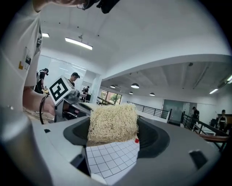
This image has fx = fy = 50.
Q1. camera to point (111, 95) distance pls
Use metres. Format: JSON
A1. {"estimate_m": 5.540}

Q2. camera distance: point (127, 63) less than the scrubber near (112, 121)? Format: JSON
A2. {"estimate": false}

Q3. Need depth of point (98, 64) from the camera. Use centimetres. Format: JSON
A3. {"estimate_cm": 295.8}

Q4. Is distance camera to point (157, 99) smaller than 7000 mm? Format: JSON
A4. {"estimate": true}

